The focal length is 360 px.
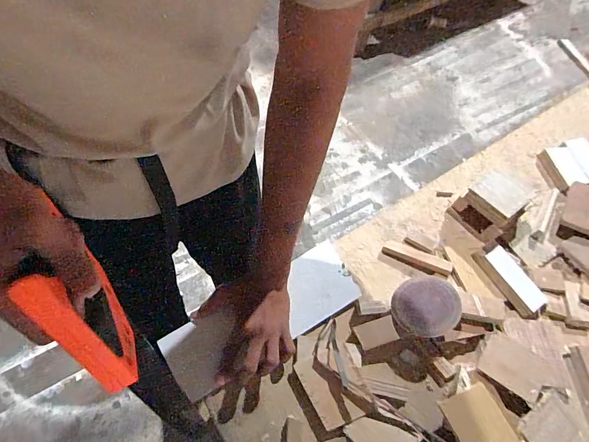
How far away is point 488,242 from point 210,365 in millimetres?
446

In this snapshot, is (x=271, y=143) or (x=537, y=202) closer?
(x=271, y=143)

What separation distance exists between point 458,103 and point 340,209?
84.0cm

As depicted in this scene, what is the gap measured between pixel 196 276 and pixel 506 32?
2058mm

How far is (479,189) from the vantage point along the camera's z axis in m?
0.574

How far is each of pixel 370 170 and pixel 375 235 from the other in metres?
1.122

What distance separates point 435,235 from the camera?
23.62 inches

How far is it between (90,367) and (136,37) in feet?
0.769

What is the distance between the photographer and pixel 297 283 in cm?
54.5

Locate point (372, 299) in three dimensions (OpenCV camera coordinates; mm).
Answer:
(109, 117, 540)

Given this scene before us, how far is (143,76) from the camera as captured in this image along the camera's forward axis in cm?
28.1

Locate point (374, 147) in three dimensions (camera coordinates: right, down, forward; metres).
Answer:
(0.350, -0.326, 1.763)

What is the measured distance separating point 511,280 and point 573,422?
0.183m

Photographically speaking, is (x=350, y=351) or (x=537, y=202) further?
(x=537, y=202)

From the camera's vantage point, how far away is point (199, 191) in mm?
452

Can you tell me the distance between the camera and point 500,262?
56.6cm

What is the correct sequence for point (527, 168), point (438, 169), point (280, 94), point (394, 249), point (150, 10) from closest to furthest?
point (150, 10), point (280, 94), point (394, 249), point (527, 168), point (438, 169)

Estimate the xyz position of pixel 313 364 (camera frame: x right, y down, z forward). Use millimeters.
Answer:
(23, 193, 482)

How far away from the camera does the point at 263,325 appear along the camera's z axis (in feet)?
1.535

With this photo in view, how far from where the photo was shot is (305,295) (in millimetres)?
537

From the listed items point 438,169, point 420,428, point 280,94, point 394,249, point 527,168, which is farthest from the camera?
point 438,169

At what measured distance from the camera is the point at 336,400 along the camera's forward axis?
1.501ft

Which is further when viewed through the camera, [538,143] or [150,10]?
[538,143]
